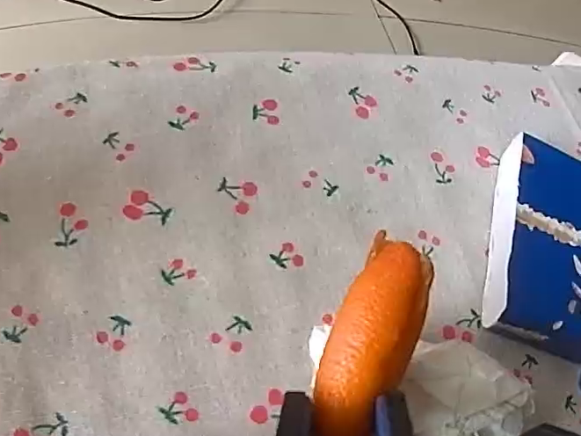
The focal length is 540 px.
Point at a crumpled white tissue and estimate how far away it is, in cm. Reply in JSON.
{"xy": [467, 399], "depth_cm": 14.8}
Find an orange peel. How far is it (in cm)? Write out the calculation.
Location: (370, 351)
Opposite edges: (320, 355), (403, 377)
Size in pixels = sqrt((403 - 320)^2 + (377 - 355)^2) = 86 px
Physical size: about 2.0 cm
Depth = focal length * physical size / size in pixels = 540 * 2.0 / 86 = 12.6 cm
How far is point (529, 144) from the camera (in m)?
0.229
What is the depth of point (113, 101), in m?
0.202
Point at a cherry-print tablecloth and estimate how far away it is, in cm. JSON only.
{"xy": [58, 250], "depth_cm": 17.1}
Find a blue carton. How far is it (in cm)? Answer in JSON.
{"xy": [559, 250], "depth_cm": 20.9}
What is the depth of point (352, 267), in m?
0.205
